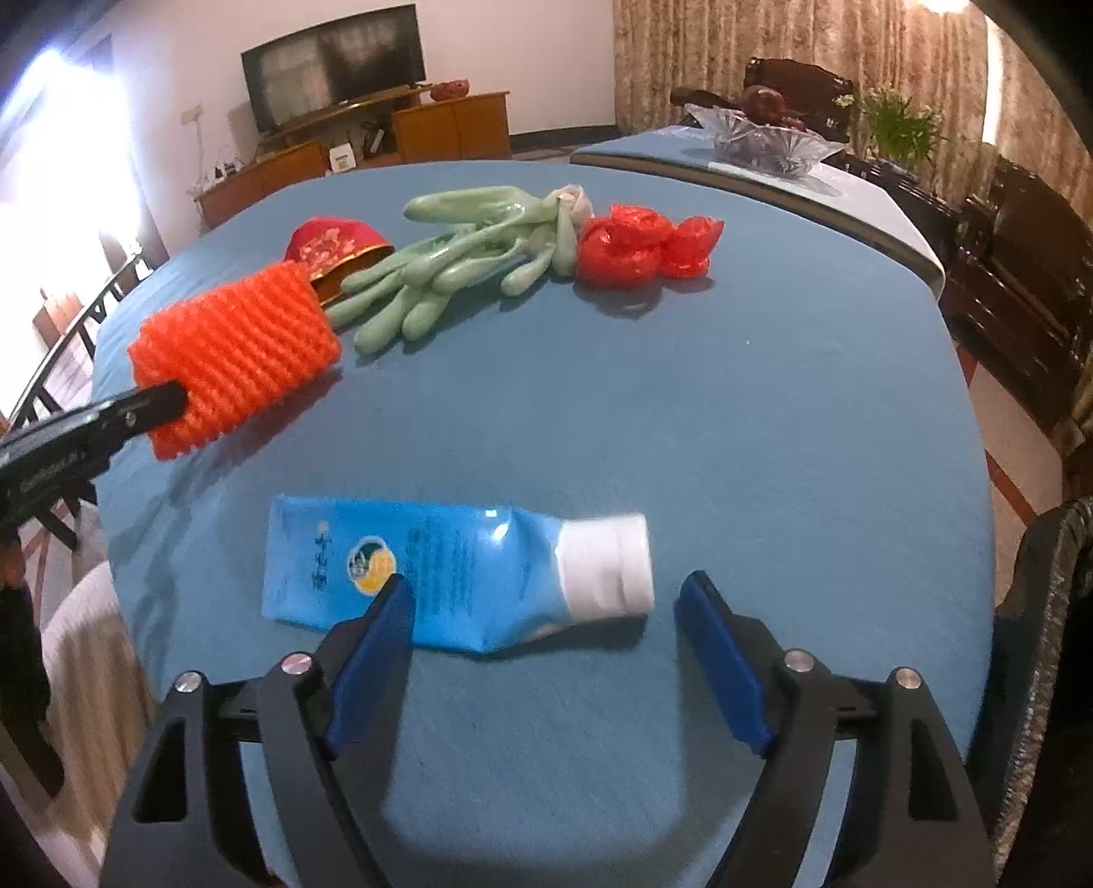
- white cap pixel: 608,567
